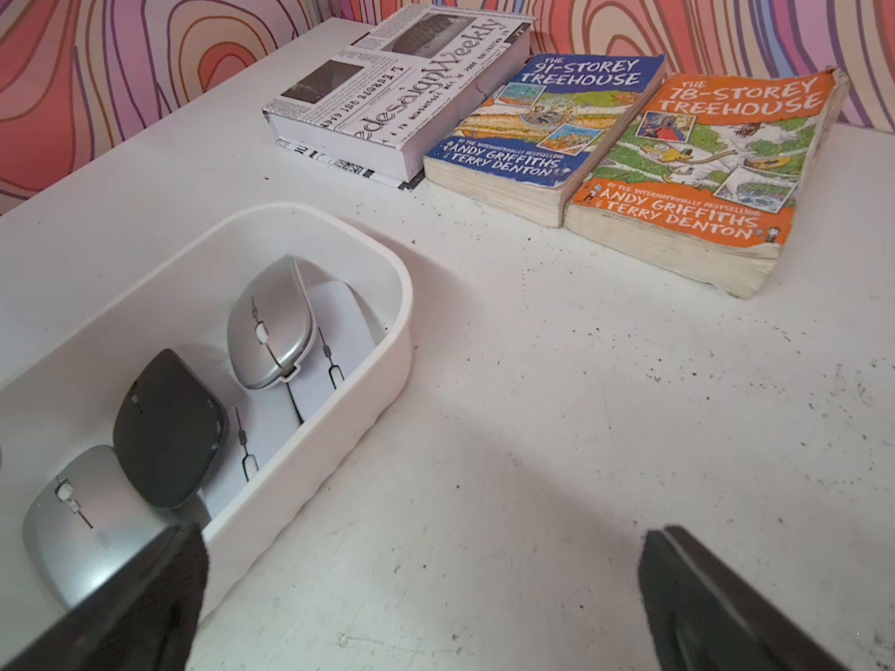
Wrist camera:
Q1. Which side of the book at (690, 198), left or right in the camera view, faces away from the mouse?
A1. right

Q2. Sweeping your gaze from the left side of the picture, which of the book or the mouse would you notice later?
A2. the book

